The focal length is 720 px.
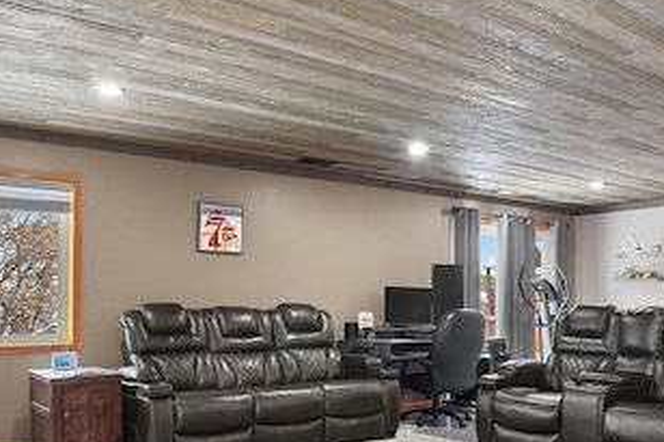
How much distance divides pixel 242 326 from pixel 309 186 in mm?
1694

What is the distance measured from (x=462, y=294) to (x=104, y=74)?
14.7 feet

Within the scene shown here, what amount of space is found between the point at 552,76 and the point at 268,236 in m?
3.25

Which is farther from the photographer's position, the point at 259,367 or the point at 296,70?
the point at 259,367

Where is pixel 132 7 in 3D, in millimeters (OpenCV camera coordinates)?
(-856, -910, 3329)

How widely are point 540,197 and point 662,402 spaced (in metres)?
4.13

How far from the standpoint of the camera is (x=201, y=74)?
424cm

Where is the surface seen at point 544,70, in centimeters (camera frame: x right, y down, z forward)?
(116, -81, 398)

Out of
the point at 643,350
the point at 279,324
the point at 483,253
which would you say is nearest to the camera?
the point at 643,350

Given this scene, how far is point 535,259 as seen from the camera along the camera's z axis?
28.9 ft

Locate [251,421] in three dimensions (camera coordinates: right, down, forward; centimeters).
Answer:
(-56, 141, 496)

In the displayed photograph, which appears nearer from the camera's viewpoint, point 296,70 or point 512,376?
point 296,70

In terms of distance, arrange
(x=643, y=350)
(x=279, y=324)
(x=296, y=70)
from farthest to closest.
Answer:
(x=279, y=324), (x=643, y=350), (x=296, y=70)

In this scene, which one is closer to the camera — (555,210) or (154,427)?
(154,427)

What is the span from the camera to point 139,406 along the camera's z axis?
4754 mm

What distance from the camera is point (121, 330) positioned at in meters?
5.72

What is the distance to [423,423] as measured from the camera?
6364 mm

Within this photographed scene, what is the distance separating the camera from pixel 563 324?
18.0 feet

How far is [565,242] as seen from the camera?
9270 millimetres

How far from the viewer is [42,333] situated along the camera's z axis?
546cm

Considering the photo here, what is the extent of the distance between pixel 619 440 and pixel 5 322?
4334 millimetres

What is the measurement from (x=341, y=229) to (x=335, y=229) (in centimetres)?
8

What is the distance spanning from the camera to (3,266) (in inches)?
214
